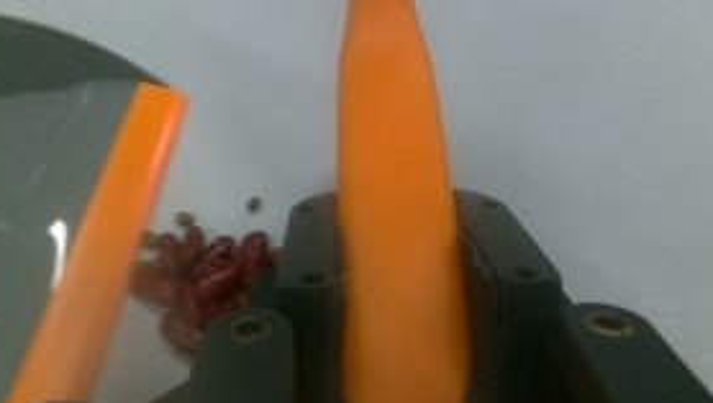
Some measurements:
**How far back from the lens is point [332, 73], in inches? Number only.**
8.2

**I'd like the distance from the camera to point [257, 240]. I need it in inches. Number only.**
6.6

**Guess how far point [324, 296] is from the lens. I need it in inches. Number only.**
3.1

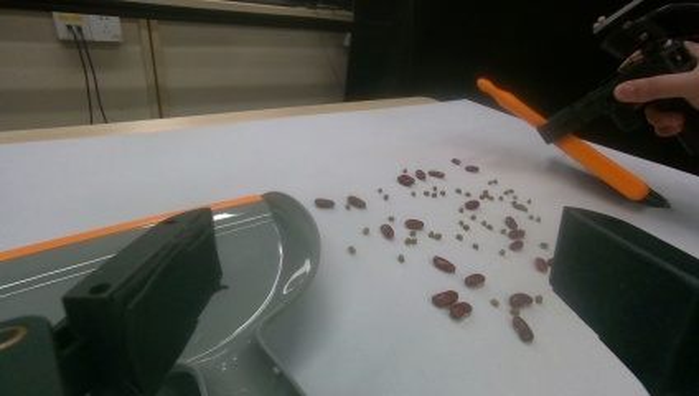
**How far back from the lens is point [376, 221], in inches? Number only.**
11.4

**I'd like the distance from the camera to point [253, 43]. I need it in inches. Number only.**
58.0

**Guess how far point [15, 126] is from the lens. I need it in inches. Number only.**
44.1

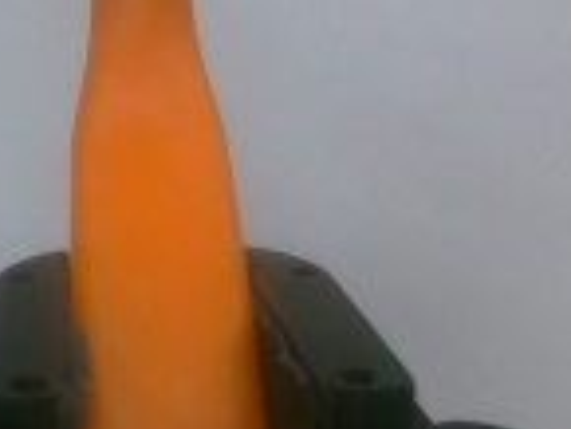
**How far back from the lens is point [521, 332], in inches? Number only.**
8.9

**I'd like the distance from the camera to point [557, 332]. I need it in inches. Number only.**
9.0

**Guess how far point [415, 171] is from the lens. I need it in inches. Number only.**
10.1

